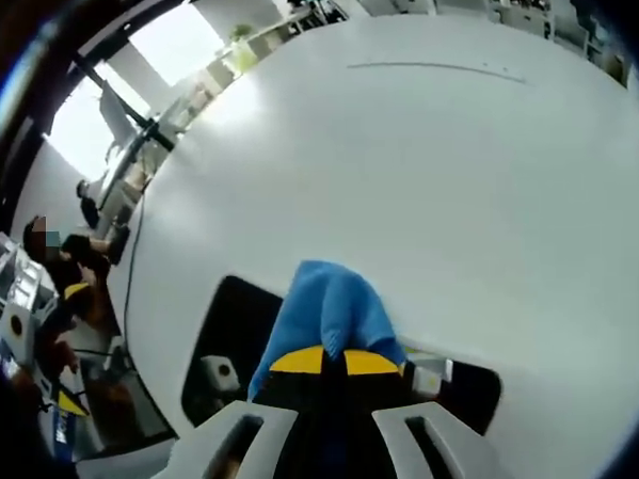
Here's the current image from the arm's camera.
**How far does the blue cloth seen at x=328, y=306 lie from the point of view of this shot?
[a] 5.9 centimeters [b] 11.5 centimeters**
b

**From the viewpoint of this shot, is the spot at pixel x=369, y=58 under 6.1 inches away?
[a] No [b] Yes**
a

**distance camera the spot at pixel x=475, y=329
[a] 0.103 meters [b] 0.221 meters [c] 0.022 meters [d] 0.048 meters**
a

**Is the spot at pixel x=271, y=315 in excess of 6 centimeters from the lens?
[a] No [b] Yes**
b

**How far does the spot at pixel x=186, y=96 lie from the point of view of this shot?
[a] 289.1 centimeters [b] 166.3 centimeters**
a

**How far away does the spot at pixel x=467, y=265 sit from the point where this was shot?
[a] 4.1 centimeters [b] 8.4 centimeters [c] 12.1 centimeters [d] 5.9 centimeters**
c

